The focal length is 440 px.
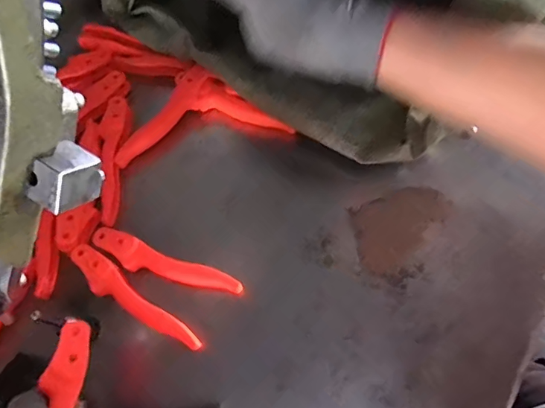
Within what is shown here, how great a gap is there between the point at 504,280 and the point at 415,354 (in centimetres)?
9.7

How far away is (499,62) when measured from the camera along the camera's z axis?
0.274 meters

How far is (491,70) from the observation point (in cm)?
27.7

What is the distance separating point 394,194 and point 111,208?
256 millimetres

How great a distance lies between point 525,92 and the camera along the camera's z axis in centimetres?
27.7

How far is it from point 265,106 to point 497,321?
27.0cm

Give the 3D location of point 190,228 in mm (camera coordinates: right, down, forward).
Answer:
(-76, 23, 403)

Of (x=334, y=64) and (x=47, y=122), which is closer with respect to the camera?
(x=47, y=122)

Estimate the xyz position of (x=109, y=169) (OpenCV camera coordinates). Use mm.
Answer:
(-149, -32, 401)

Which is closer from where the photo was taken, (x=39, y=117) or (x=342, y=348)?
(x=39, y=117)

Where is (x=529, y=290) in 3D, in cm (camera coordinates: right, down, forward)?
(21.3, 7.2, 36.2)

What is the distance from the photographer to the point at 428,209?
0.389 metres

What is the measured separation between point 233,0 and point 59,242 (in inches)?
9.33

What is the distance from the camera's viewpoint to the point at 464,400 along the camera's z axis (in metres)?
0.340

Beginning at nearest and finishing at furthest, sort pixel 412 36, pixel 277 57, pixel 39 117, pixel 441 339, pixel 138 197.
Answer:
pixel 39 117 < pixel 412 36 < pixel 277 57 < pixel 441 339 < pixel 138 197

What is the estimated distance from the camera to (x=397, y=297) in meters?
0.365

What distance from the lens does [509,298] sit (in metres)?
0.359

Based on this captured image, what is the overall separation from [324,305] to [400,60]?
0.642 ft

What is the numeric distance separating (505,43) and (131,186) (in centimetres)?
32.1

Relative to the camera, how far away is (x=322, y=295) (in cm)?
36.1

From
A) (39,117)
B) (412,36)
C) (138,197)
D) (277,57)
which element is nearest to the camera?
(39,117)

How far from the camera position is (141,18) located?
1.547ft

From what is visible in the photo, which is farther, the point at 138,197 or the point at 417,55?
the point at 138,197
